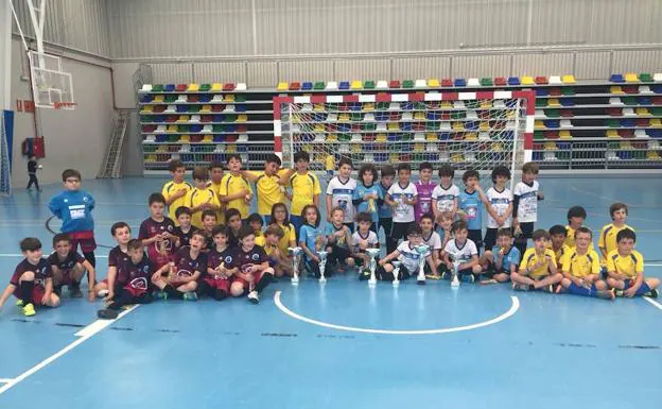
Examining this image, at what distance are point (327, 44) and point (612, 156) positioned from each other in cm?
1034

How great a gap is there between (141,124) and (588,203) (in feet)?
47.2

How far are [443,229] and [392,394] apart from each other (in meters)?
3.07

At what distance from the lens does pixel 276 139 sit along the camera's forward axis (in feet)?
21.4

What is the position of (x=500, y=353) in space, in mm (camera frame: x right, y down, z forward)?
(1306, 1147, 3473)

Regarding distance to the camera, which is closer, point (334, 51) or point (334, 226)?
point (334, 226)

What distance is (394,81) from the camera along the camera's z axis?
15195 mm

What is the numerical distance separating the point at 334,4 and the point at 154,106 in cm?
741

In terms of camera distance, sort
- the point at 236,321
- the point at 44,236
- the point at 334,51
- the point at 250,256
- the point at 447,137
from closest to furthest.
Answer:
the point at 236,321
the point at 250,256
the point at 44,236
the point at 447,137
the point at 334,51

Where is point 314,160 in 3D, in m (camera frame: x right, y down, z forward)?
(-0.31, -0.82, 8.45)

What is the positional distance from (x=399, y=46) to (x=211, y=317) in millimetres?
13575

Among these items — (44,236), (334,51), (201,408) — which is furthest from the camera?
(334,51)

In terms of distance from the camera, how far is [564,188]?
12211mm

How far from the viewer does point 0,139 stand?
11.7m

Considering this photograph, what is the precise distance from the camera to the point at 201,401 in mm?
2895

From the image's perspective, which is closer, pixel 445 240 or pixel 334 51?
pixel 445 240

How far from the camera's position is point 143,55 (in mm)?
16703

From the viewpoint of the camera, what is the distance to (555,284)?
4797 millimetres

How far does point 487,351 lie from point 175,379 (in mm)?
2340

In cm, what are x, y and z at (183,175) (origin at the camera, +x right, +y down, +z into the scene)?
(-185, -36, 561)

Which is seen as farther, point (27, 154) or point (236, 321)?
point (27, 154)

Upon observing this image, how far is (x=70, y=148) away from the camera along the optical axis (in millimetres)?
15094

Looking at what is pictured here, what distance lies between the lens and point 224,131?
1623 cm
